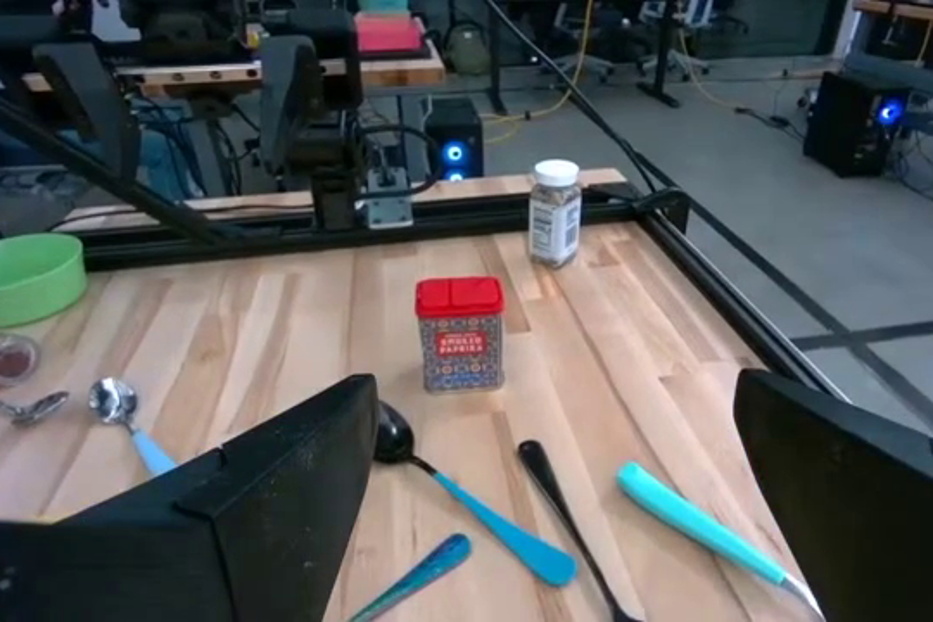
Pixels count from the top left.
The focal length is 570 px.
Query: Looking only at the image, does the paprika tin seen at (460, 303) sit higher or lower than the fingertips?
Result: higher
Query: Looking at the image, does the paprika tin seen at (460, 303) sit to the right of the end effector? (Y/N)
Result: N
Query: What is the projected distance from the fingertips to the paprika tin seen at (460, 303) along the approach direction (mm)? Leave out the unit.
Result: 293
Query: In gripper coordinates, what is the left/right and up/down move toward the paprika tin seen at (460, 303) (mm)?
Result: left 53; down 86
